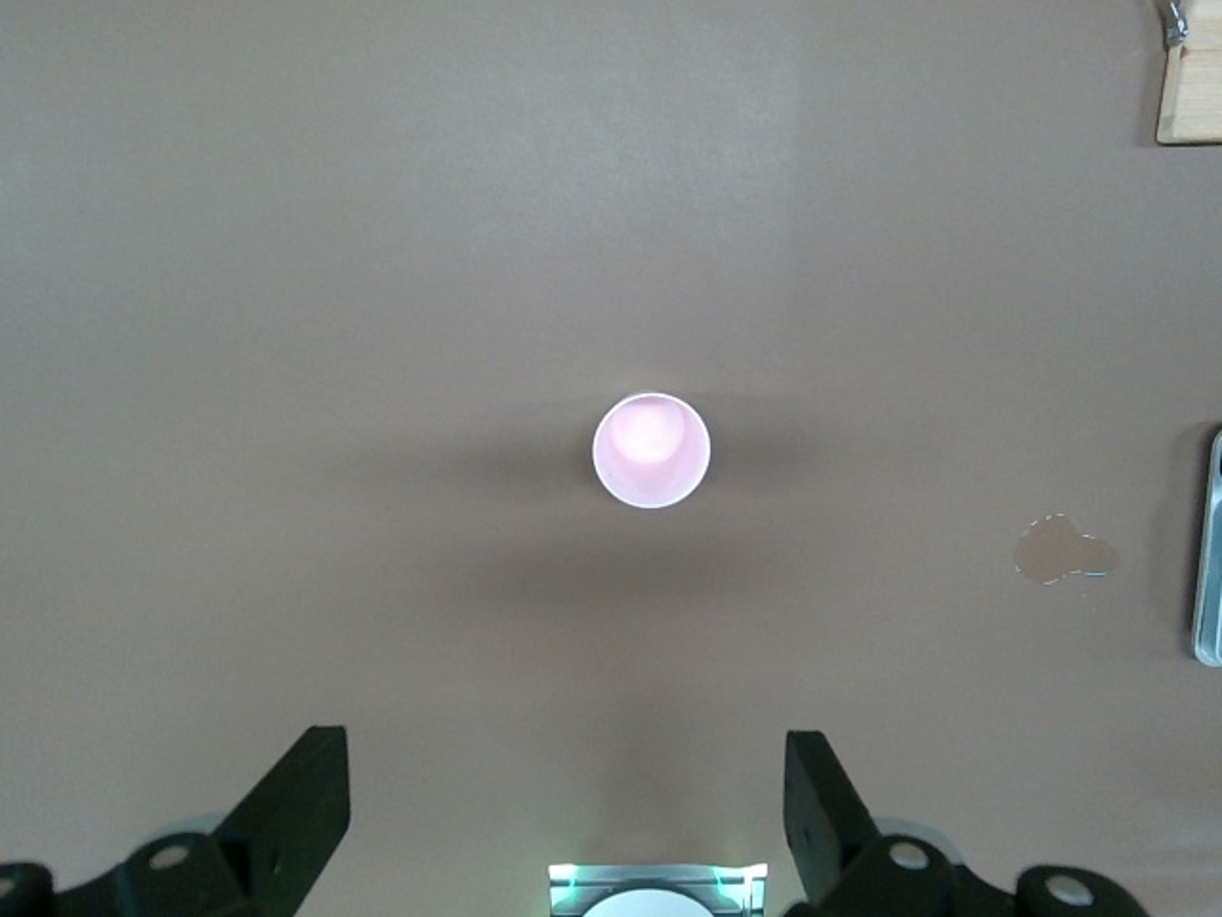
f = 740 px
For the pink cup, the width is 8.8 cm.
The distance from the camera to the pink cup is 56.2 cm.
